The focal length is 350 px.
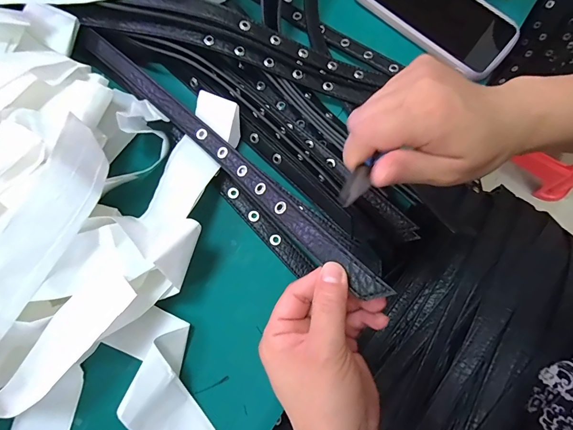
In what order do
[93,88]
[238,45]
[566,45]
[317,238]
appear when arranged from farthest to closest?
[566,45] → [238,45] → [93,88] → [317,238]

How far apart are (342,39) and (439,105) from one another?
0.704ft

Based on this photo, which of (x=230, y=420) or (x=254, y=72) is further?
(x=254, y=72)

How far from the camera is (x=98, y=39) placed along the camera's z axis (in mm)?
347

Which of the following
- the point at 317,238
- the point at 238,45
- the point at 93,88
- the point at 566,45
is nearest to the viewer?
the point at 317,238

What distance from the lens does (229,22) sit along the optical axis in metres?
0.325

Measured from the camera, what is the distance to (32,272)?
243mm

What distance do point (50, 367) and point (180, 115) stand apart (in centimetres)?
22.6

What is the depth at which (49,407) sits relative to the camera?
0.287 m

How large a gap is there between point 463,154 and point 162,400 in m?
0.271

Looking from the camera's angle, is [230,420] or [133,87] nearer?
[230,420]

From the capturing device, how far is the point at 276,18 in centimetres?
33.5

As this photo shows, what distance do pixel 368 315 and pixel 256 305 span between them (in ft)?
0.379

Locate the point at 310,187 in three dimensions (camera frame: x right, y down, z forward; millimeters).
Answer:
(22, -25, 322)

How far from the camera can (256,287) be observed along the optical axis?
12.44 inches

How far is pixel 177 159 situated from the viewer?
0.320 meters

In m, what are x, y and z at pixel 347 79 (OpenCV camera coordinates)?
(0.060, -0.133, 0.345)

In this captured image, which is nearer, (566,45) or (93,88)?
(93,88)

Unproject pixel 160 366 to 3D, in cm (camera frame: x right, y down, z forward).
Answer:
(-9.4, 11.3, 26.2)

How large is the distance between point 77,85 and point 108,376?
247mm

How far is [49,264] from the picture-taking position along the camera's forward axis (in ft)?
0.806

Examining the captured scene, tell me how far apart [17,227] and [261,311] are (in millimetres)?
189

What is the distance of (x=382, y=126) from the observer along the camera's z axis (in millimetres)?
195
